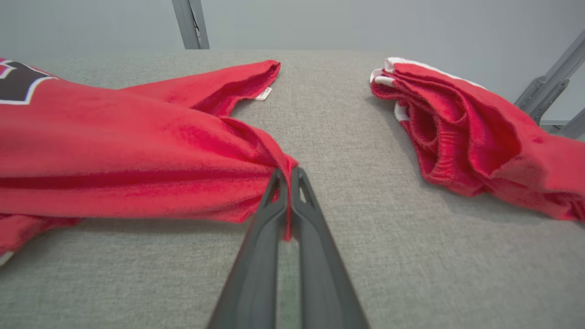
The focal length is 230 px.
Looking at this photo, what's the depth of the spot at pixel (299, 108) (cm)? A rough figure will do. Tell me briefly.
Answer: The distance between the lens and the spot at pixel (299, 108) is 21 cm.
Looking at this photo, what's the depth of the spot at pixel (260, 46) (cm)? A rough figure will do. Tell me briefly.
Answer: The distance between the lens and the spot at pixel (260, 46) is 58 cm.
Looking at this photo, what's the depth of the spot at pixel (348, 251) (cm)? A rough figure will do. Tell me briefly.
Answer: The distance between the lens and the spot at pixel (348, 251) is 13 cm.
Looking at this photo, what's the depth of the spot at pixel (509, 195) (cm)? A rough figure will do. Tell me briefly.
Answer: The distance between the lens and the spot at pixel (509, 195) is 14 cm.
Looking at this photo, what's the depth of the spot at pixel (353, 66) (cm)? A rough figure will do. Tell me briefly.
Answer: The distance between the lens and the spot at pixel (353, 66) is 29 cm.
